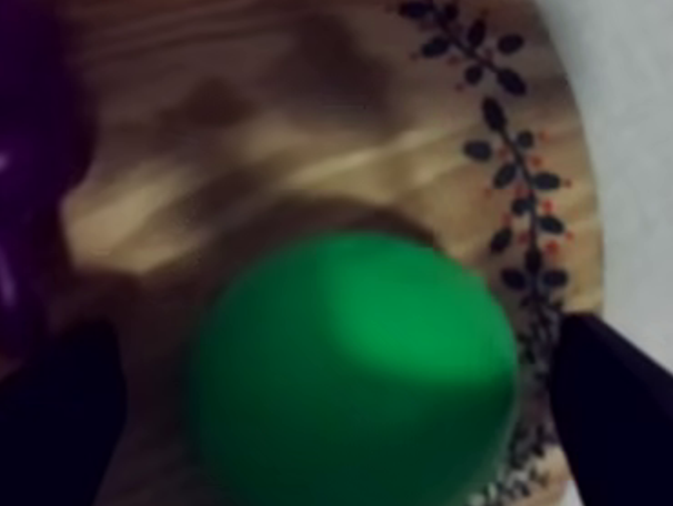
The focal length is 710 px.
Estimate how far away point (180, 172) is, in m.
0.160
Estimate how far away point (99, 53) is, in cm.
15.6
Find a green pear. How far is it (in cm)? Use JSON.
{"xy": [353, 379], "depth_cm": 11.2}
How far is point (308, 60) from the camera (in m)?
0.166
